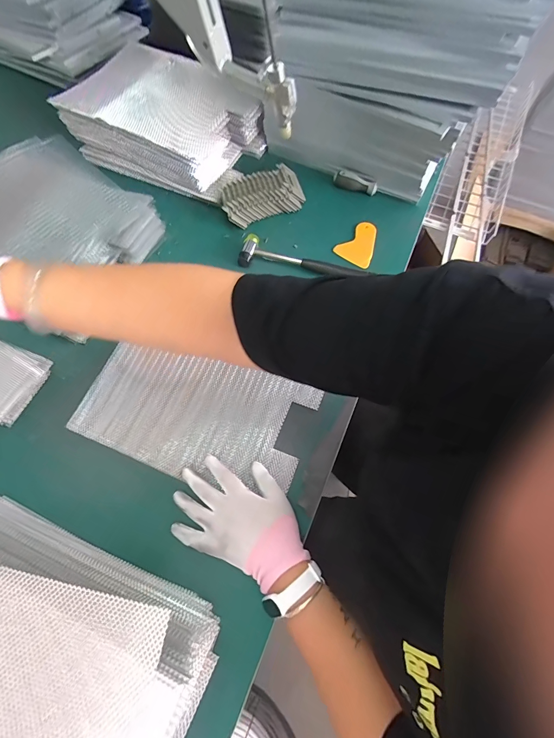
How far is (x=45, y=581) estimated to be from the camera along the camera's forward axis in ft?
0.968

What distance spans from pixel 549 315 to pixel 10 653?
0.470 metres

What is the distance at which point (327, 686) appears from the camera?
339mm

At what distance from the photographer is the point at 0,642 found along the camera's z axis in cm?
28.2

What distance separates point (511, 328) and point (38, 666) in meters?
0.437

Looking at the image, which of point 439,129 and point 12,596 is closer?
point 12,596

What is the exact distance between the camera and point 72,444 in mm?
486

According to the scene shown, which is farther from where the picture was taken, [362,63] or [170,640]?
[362,63]

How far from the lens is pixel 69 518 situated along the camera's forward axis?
0.445 m

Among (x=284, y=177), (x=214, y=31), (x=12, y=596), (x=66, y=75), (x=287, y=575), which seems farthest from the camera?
(x=66, y=75)

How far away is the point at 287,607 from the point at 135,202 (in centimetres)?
63.7

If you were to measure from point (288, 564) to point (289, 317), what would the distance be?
0.284 m

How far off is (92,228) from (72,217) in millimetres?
41

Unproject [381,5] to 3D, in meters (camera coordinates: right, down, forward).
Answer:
(0.134, -0.467, 0.431)

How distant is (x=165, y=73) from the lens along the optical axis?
647 mm

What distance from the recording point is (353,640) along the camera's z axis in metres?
0.353

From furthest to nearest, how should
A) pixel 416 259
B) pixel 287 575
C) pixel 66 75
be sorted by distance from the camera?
pixel 416 259 → pixel 66 75 → pixel 287 575

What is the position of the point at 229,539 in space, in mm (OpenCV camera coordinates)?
(-58, 208, 407)

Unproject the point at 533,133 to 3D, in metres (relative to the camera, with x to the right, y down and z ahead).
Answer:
(0.892, -0.820, 1.164)

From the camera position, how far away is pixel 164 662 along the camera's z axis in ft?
0.914

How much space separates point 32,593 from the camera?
29.3cm

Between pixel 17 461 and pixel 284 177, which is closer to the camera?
pixel 17 461

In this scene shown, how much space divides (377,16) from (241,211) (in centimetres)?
31.9
